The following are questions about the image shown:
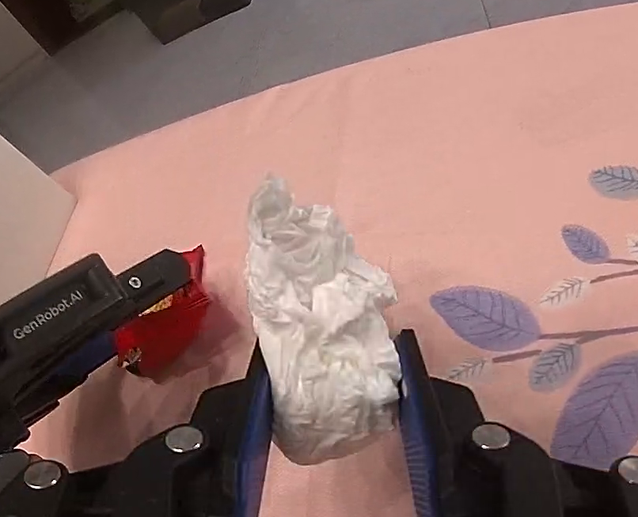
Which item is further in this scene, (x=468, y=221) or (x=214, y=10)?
(x=214, y=10)

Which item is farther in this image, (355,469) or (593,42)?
(593,42)

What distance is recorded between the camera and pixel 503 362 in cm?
16.7

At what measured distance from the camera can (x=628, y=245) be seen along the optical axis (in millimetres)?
164

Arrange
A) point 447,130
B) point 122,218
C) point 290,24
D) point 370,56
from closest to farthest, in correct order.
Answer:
point 447,130 < point 122,218 < point 370,56 < point 290,24

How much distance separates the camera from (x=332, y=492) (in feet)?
0.56

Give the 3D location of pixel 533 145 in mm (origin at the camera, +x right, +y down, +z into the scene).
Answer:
(98, -51, 204)

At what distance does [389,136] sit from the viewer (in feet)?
0.80

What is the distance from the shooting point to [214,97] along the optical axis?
117.4 cm

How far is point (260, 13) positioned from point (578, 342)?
4.604 feet

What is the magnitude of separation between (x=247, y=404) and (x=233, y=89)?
1162mm

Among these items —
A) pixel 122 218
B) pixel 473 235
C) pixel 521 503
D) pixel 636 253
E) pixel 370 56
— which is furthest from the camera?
pixel 370 56

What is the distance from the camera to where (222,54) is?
1.27 meters

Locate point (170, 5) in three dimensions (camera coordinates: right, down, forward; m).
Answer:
(-0.497, -0.815, 1.391)

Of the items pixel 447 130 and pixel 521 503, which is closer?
pixel 521 503

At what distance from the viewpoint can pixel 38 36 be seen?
6.815 feet

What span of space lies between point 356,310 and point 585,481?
0.07m

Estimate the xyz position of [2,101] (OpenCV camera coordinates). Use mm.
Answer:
(-1831, -858, 2267)

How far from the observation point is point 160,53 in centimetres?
148.3

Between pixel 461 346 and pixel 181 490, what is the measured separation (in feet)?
0.42

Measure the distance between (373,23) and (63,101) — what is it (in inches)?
53.18

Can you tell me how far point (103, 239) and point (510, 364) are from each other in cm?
27.1

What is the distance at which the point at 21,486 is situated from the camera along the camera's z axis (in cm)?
6.6
